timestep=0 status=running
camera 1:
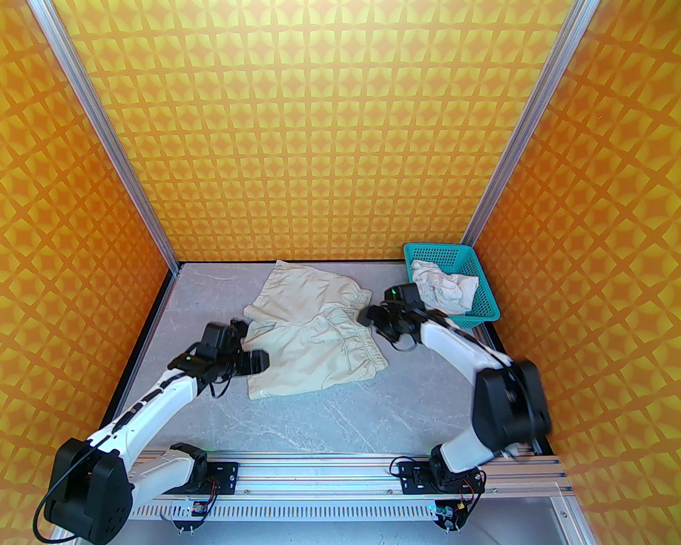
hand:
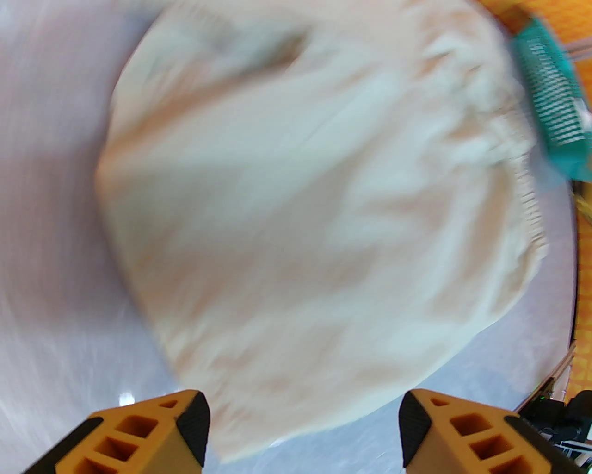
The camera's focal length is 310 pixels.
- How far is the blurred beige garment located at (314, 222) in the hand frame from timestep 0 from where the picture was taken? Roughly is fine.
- 19 cm
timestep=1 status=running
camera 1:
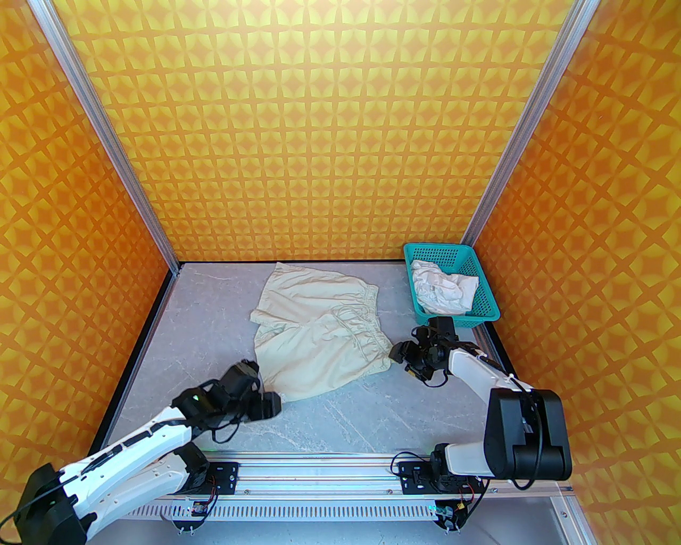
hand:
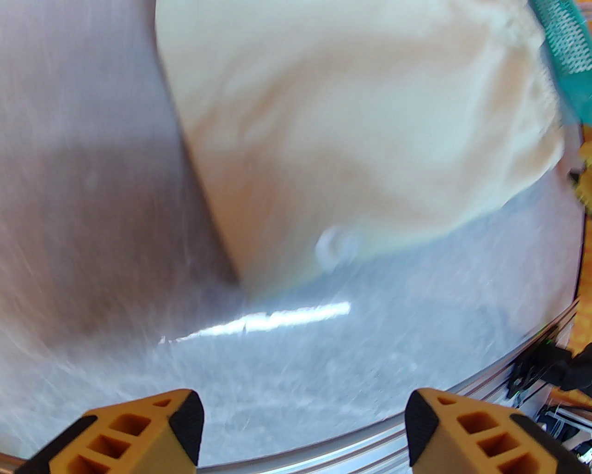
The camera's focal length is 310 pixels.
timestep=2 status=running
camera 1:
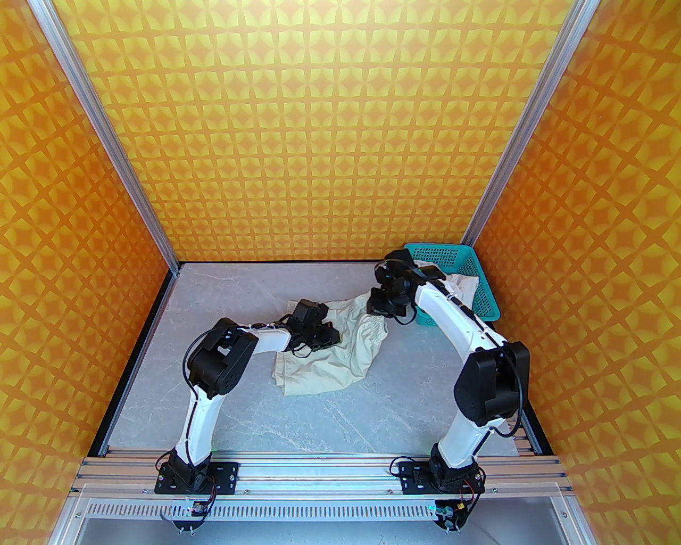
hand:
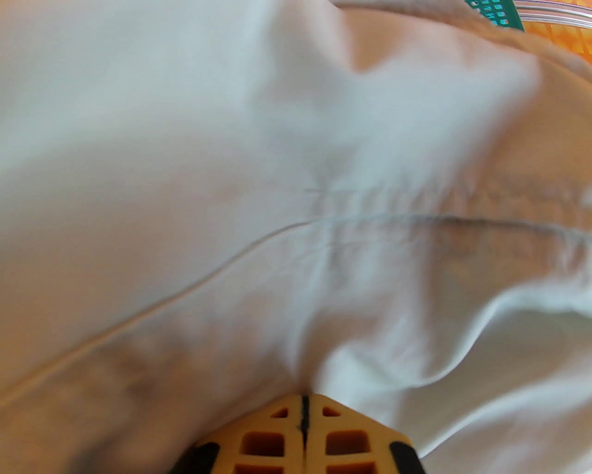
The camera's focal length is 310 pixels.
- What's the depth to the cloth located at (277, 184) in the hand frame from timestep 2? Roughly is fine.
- 8 cm
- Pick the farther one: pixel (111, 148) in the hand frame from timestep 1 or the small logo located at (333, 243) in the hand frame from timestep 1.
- the small logo located at (333, 243) in the hand frame from timestep 1
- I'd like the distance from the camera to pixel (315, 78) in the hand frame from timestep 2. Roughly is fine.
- 8 cm
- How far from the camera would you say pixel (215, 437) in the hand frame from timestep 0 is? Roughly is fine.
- 16 cm
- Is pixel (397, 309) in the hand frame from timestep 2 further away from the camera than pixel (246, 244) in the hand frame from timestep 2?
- yes
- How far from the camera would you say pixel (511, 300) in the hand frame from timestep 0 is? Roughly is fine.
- 26 cm
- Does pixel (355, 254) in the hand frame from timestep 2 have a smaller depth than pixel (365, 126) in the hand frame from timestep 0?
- yes
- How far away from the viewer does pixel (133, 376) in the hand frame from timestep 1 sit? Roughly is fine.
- 12 cm
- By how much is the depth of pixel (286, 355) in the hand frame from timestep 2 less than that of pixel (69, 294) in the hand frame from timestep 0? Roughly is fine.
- 4 cm
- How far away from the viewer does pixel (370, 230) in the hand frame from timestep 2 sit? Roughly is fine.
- 10 cm
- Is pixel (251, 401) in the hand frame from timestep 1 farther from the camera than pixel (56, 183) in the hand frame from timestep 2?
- yes
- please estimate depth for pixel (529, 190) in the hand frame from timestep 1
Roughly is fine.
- 25 cm
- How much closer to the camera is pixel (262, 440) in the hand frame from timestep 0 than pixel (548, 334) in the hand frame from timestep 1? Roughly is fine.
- 16 cm
